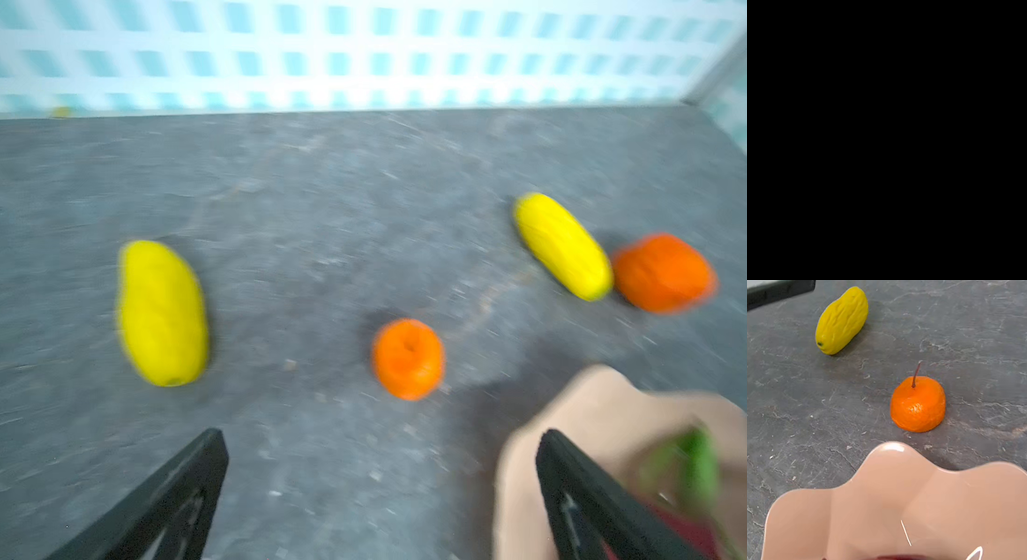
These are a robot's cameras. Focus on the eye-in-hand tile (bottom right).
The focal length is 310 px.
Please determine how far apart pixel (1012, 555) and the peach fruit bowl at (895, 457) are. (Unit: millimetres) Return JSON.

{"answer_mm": 107}

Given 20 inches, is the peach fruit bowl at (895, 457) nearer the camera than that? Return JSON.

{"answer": true}

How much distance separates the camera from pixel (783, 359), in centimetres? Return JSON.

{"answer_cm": 49.5}

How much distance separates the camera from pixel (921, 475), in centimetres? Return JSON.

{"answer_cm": 25.4}

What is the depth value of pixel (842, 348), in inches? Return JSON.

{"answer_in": 18.9}

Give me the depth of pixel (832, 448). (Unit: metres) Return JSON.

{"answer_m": 0.356}

